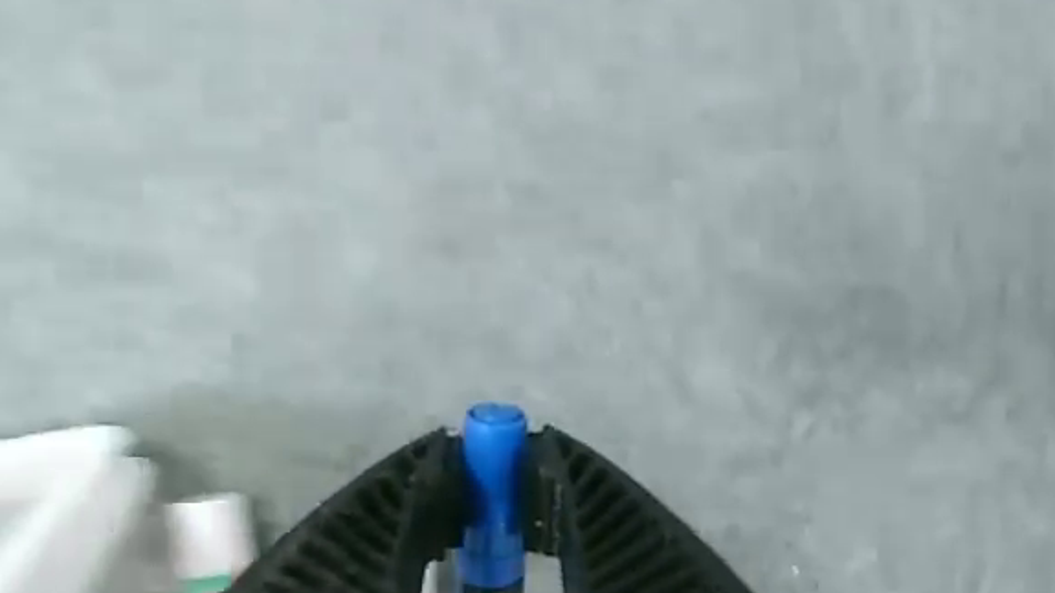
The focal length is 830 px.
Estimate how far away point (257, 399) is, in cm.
25.3
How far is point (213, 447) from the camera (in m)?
0.254
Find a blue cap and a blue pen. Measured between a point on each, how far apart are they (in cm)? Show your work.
Blue cap: at (494, 428), depth ≈ 13.4 cm
Blue pen: at (490, 559), depth ≈ 13.6 cm
Difference in the image plane ≈ 2.1 cm
Depth difference = 13.6 - 13.4 = 0.2 cm
Straight-line distance = √(difference in the image plane² + depth difference²) = √(2.1² + 0.2²) = 2.1 cm
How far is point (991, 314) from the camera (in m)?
0.229
